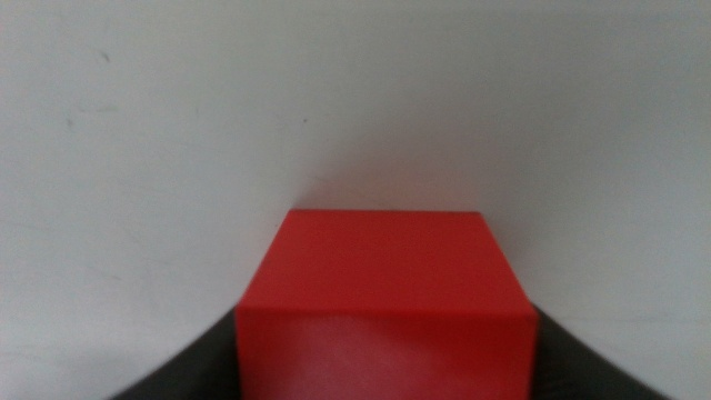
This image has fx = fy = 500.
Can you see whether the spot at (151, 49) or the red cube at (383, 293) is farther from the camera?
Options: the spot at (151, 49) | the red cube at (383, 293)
the spot at (151, 49)
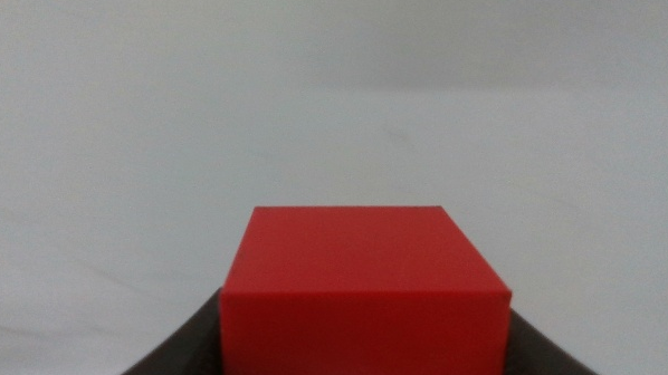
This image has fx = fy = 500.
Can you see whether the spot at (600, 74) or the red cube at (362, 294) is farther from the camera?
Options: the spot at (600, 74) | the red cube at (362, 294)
the spot at (600, 74)
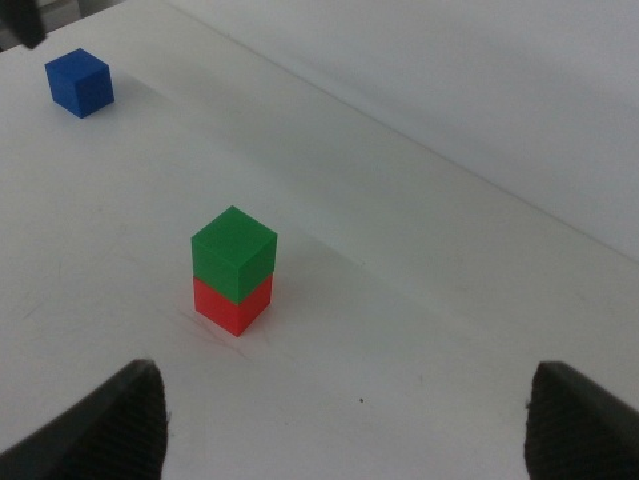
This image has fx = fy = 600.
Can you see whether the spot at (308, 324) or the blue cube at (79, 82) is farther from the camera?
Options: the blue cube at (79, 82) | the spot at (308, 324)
the blue cube at (79, 82)
